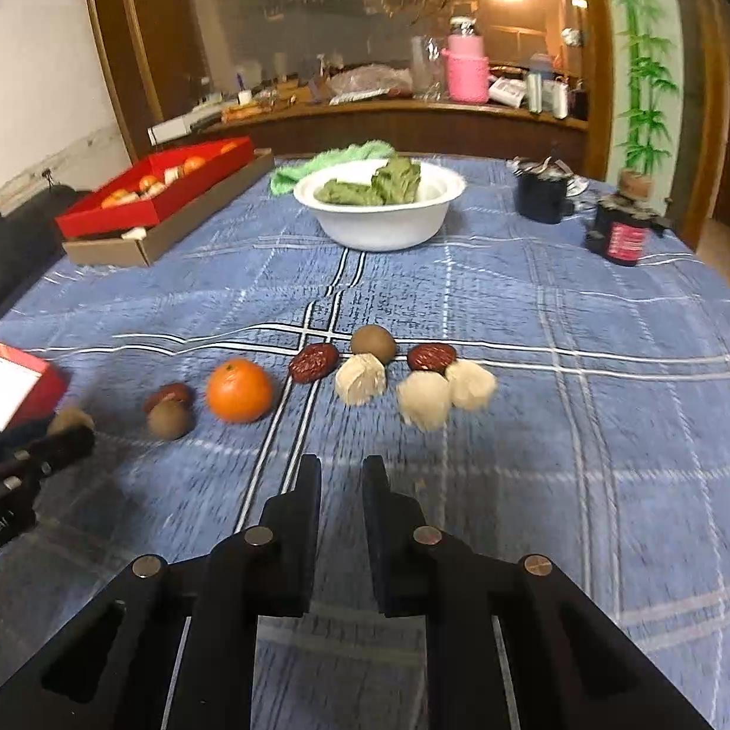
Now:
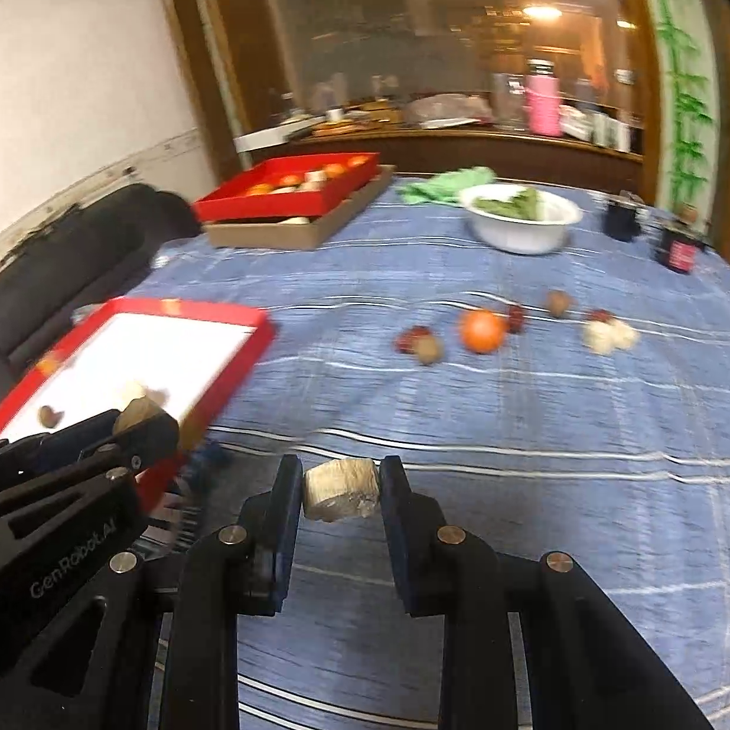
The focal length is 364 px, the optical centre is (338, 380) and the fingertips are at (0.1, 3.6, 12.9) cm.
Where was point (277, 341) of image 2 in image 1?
[66, 394]
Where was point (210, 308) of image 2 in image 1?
[20, 354]
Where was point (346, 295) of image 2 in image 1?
[134, 331]
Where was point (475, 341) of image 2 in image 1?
[222, 410]
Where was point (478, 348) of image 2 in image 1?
[228, 420]
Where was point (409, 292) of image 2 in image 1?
[200, 323]
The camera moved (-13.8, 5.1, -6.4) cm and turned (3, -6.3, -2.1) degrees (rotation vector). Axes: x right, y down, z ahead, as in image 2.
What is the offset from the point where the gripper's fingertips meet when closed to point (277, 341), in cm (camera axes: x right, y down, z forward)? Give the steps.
In image 1: (66, 394)
Lens distortion: too large to triangulate
Estimated depth ~ 31.4 cm
Right of the camera = (x - centre x) * depth / focal length = (277 - 338) * 31.4 / 364 = -5.3 cm
Down from the camera = (y - centre y) * depth / focal length = (341 - 380) * 31.4 / 364 = -3.4 cm
From the fingertips = (right, down, depth) - fingertips = (-5.3, -3.4, 31.4) - (0.1, 3.6, 12.9) = (-5.4, -7.0, 18.5) cm
Would closing now pinch that exact spot? no
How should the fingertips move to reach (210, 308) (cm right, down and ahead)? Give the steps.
In image 1: (20, 354)
Lens distortion: too large to triangulate
Estimated depth ~ 33.4 cm
Right of the camera ~ -12.4 cm
Down from the camera ~ -7.1 cm
From the fingertips = (right, down, depth) - fingertips = (-12.4, -7.1, 33.4) - (0.1, 3.6, 12.9) = (-12.5, -10.7, 20.5) cm
Would closing now pinch that exact spot? no
